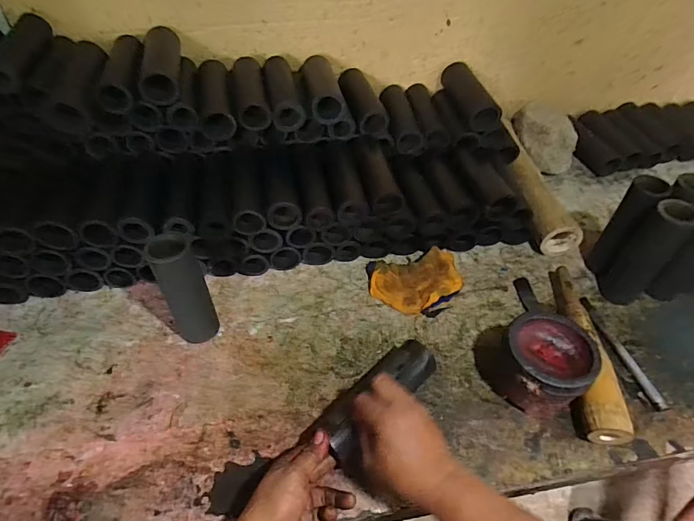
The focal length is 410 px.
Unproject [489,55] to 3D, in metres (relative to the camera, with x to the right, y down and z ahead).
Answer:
(0.303, -0.438, 0.881)

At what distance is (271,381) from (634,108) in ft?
3.597

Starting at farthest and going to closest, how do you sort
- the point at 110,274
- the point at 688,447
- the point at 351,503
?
1. the point at 110,274
2. the point at 688,447
3. the point at 351,503

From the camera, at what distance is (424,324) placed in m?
0.642

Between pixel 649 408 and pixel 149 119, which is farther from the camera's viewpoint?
pixel 149 119

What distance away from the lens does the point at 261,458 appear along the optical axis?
50.0 cm

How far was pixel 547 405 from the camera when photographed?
528 millimetres

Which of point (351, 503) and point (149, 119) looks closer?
point (351, 503)

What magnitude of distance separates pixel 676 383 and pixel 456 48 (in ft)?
2.323

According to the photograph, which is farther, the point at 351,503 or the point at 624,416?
the point at 624,416

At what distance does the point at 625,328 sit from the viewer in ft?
2.148

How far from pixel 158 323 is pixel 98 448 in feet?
0.628

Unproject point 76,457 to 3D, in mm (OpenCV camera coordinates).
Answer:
(-333, 242, 488)

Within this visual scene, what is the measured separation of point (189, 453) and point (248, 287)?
0.274 meters

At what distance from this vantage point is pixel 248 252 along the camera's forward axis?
677mm

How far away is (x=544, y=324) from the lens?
549mm

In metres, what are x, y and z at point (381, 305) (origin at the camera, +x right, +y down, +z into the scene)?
(0.055, 0.073, 0.666)

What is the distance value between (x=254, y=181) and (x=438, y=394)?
16.80 inches

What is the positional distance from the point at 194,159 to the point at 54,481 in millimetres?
512

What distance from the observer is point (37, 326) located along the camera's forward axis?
2.049 ft

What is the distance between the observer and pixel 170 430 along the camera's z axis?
51.5 centimetres

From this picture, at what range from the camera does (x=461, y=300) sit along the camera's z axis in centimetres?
67.6

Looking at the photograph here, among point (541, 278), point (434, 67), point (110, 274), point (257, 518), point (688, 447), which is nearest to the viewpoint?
point (257, 518)
